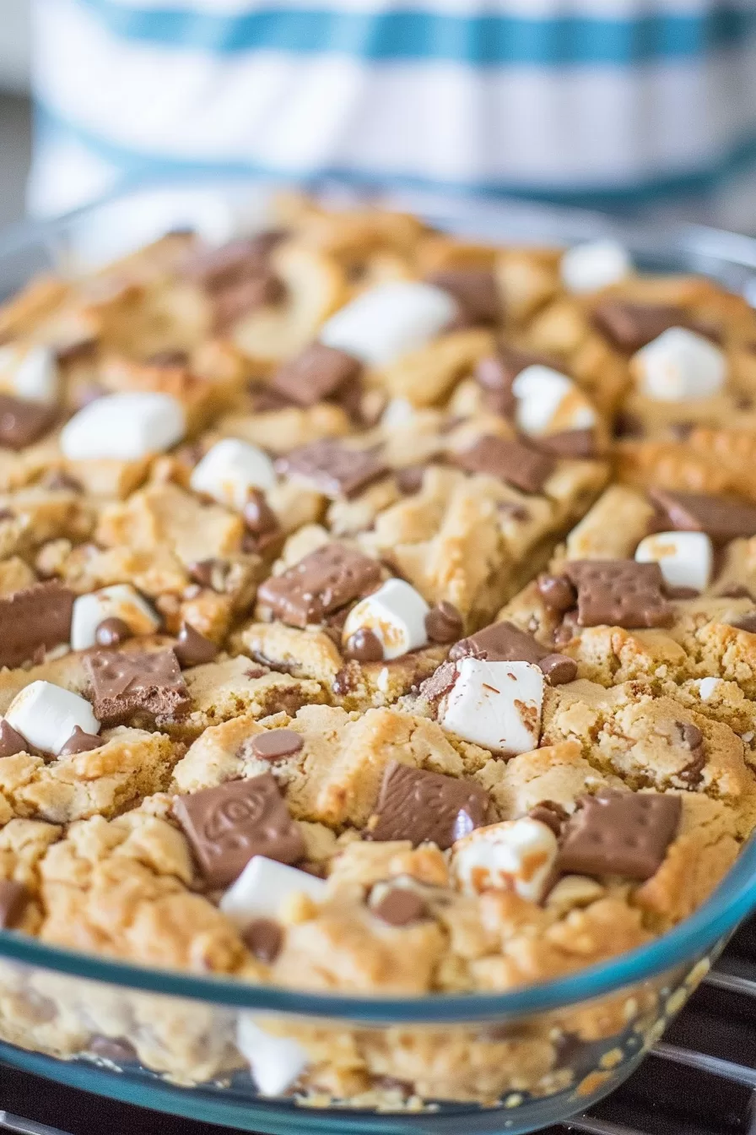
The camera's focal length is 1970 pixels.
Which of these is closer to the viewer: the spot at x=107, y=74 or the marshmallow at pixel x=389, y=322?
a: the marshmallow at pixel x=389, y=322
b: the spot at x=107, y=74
a
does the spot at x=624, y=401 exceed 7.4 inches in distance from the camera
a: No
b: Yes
b
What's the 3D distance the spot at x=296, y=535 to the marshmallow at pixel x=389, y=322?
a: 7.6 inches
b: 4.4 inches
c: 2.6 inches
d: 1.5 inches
c
